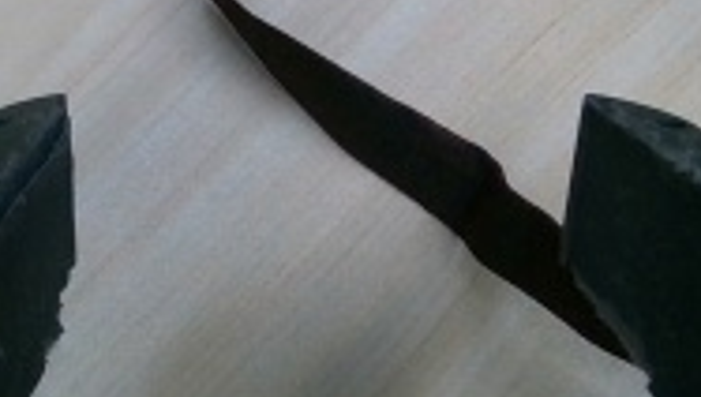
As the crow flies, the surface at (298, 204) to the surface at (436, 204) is 23 millimetres.
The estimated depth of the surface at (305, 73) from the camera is 145 millimetres.
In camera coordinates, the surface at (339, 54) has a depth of 151 millimetres.
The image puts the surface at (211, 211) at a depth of 140 millimetres.
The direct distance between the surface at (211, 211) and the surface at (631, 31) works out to 85 millimetres.
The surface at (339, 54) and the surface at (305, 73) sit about 10 millimetres from each other.
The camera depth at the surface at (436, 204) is 142 millimetres.
